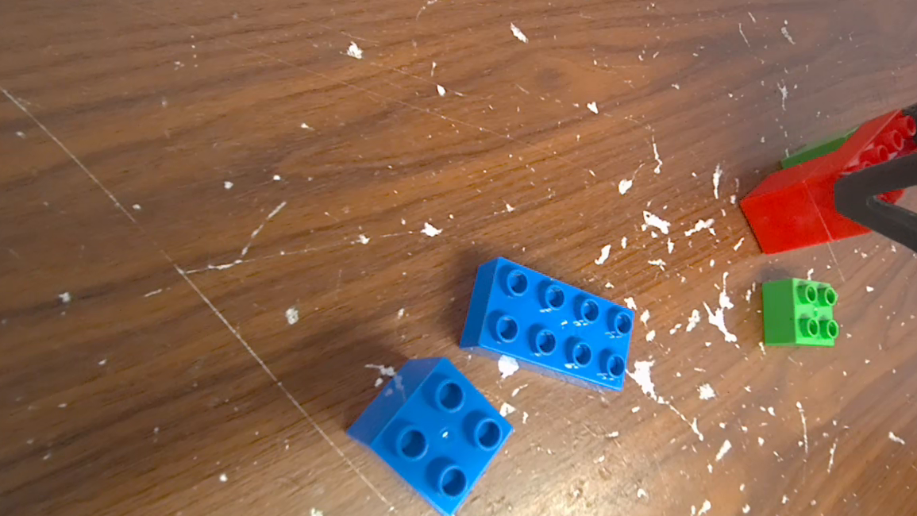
<question>If the photo is rotated 90 degrees clockwise, which ends up farther left: the blue square brick at pixel x=432, y=425 or the green brick at pixel x=797, y=302?</question>
<answer>the blue square brick</answer>
<question>If a cord tied at the lens exactly reached the green brick at pixel x=797, y=302, would it be too short for the blue square brick at pixel x=432, y=425?</question>
<answer>no</answer>
<question>Would the green brick at pixel x=797, y=302 sit on the left once the photo is rotated through 180 degrees?</question>
<answer>yes</answer>
<question>Would it be wrong to say the green brick at pixel x=797, y=302 is in the left half of the picture?</question>
<answer>yes</answer>
<question>Suppose we store range-from-camera for the blue square brick at pixel x=432, y=425 and the green brick at pixel x=797, y=302. Which gets the minimum of the two ranges, the blue square brick at pixel x=432, y=425 or the green brick at pixel x=797, y=302?</question>
<answer>the blue square brick</answer>
<question>In a y-up frame laid over the photo, is the y component of the offset vector from the blue square brick at pixel x=432, y=425 toward the green brick at pixel x=797, y=302 positive or negative?</question>
<answer>positive</answer>
